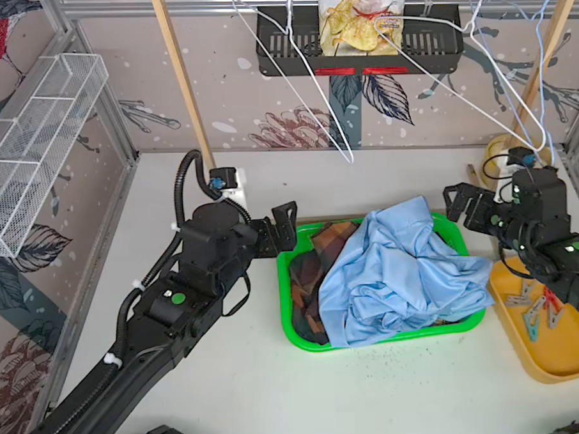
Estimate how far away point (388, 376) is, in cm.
86.5
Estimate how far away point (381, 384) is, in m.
0.859
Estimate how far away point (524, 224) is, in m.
0.645
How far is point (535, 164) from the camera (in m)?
0.706
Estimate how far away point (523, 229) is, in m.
0.655
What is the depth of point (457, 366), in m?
0.878
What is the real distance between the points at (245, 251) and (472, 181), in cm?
70.1
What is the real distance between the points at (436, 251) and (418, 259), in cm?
7.4
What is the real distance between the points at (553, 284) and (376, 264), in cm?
31.0
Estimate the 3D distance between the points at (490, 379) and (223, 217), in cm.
60.8
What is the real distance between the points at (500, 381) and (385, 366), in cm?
21.2
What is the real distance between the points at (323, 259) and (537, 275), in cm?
39.9
